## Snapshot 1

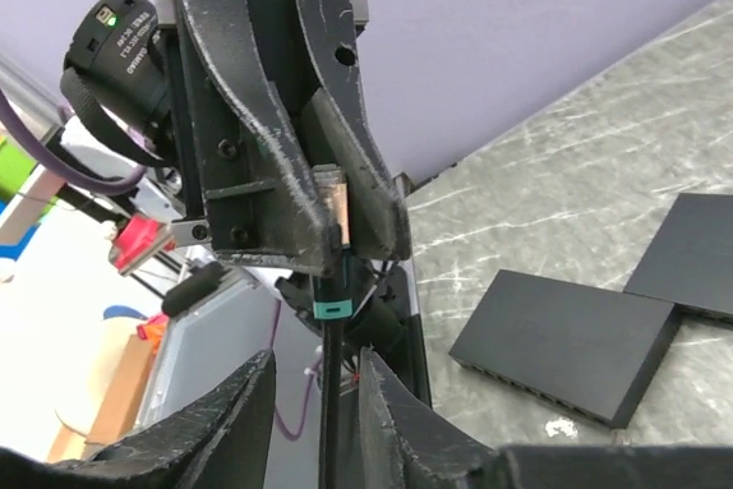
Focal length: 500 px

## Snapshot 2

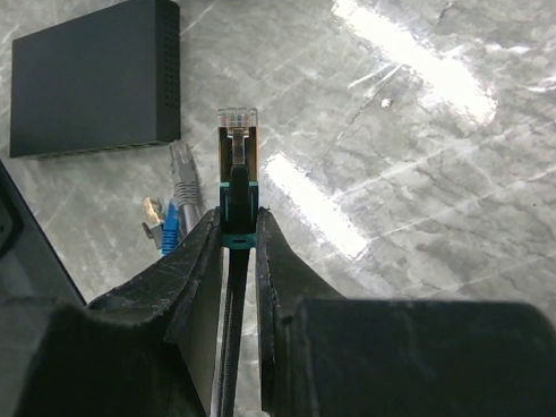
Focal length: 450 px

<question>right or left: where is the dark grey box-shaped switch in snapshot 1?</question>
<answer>right</answer>
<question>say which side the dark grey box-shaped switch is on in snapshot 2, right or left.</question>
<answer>left</answer>
